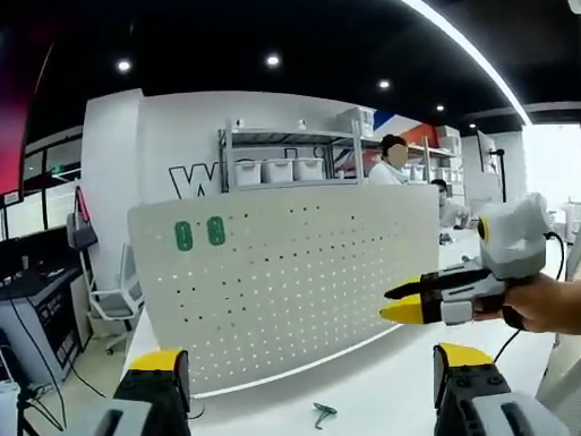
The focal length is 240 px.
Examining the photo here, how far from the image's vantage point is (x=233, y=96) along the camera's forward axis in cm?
269.3

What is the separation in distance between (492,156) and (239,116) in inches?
110.71

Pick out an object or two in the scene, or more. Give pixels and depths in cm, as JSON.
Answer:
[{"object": "pegboard", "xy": [284, 284], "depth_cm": 41.1}]

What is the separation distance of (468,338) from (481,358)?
540mm

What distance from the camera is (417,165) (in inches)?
130.10

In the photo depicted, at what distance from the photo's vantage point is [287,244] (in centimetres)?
40.8

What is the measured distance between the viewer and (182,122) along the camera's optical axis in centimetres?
246.0

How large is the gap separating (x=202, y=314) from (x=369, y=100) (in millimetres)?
3999

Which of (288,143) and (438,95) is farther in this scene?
(438,95)

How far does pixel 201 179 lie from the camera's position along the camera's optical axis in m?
2.59

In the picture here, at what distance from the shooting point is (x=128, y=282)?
1489 millimetres

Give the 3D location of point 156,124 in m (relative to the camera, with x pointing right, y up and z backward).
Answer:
(-1.569, 1.122, -2.337)

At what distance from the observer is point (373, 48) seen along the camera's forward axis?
2310mm

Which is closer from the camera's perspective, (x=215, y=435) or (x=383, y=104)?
(x=215, y=435)

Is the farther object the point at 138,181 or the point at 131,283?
the point at 138,181

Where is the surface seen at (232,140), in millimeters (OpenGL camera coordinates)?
(-618, 822, -2410)

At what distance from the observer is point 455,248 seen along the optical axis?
1.19 metres

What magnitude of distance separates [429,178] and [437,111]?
168.7cm
